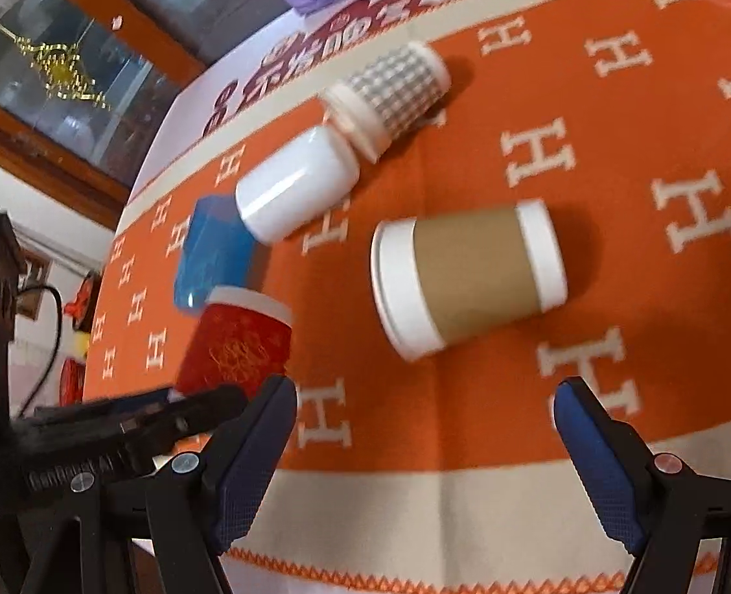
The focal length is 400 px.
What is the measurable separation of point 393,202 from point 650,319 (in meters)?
0.198

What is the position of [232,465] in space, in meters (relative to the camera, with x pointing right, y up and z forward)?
(-0.032, -0.039, 0.083)

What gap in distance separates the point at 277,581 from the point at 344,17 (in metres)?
0.670

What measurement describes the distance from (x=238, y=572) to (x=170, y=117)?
886 millimetres

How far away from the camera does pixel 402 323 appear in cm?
18.8

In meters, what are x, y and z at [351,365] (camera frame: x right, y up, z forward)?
(-0.010, -0.046, 0.268)

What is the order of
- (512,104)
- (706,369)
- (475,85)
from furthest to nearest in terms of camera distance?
(475,85) → (512,104) → (706,369)

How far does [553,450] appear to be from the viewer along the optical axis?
0.179m

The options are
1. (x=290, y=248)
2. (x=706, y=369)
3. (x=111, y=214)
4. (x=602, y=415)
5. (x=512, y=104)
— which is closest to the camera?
(x=602, y=415)

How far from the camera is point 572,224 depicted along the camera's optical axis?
21.0cm

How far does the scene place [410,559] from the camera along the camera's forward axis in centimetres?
20.1

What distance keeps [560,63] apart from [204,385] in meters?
0.333

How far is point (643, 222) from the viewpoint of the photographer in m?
0.184

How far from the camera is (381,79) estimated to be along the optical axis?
26.3cm

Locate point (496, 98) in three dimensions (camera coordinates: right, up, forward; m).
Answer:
(0.099, 0.156, 0.273)

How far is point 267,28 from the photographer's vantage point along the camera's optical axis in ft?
2.129

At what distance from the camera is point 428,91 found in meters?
0.274

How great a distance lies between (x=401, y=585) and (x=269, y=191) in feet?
0.966

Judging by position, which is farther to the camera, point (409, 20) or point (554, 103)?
point (409, 20)

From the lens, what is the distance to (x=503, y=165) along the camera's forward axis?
24.9 centimetres

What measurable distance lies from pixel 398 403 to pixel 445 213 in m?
0.131

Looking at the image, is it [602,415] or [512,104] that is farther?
[512,104]

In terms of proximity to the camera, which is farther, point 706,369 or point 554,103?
point 554,103
